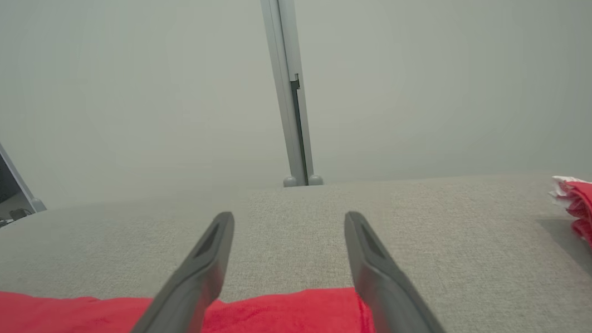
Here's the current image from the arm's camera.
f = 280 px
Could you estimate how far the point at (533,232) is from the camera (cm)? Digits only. 25.0
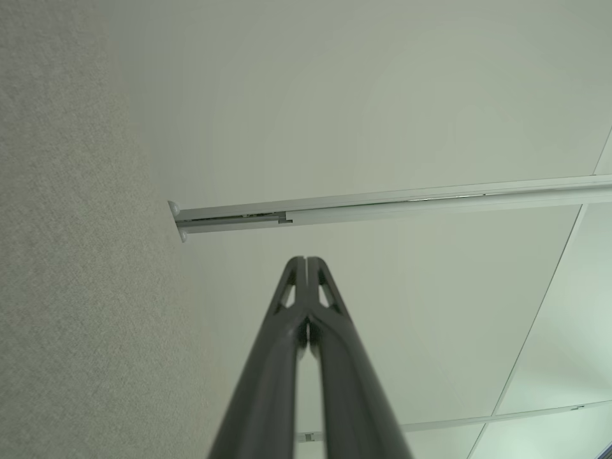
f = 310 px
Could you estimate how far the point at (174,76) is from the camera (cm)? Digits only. 50.4
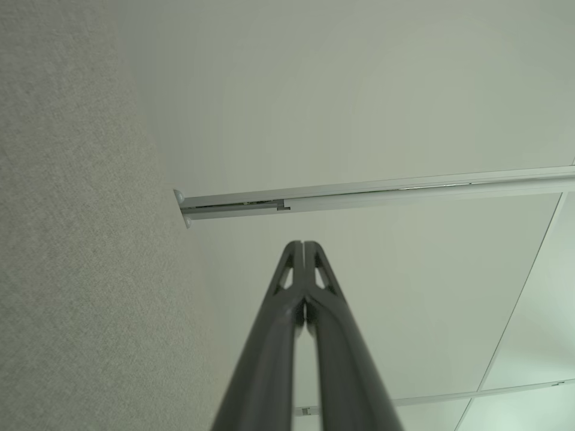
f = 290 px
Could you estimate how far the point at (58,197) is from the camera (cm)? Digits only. 22.1
